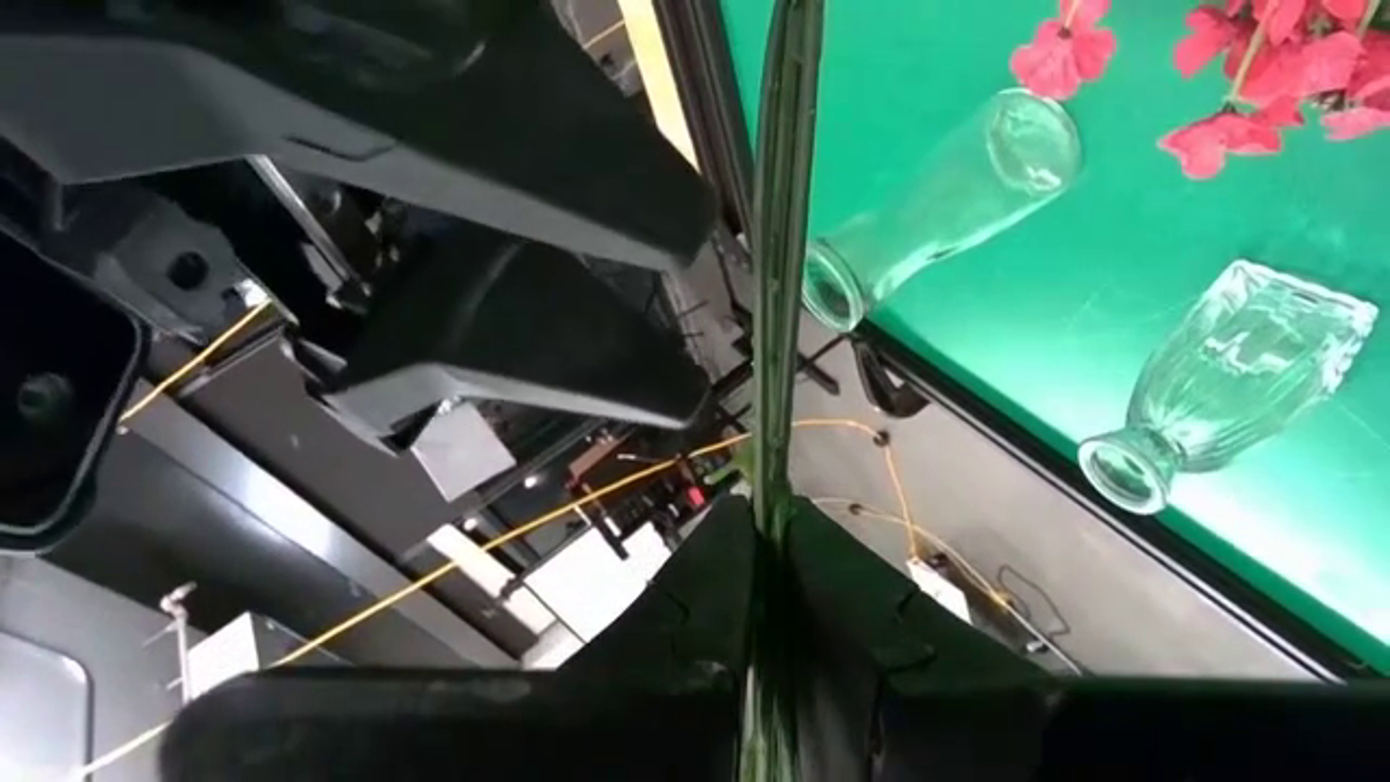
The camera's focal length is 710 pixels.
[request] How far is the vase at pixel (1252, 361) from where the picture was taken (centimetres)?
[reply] 28.9
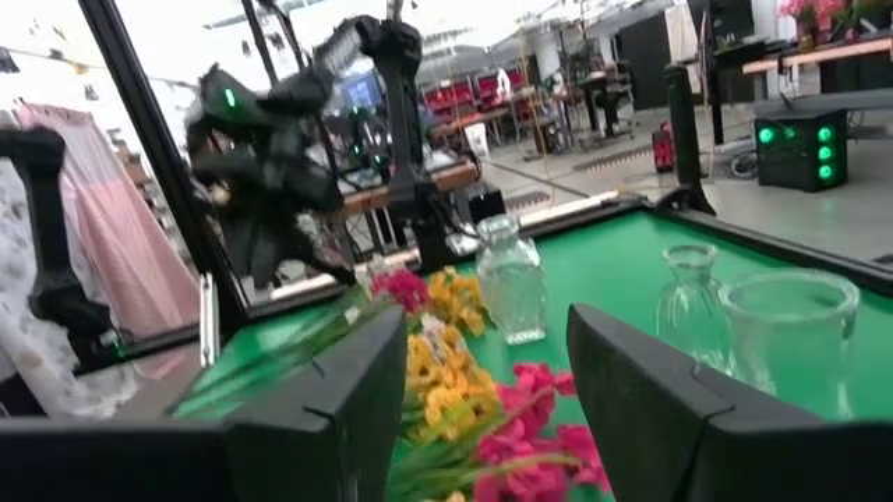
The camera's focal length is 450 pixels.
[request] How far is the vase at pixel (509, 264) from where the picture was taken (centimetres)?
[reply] 45.8
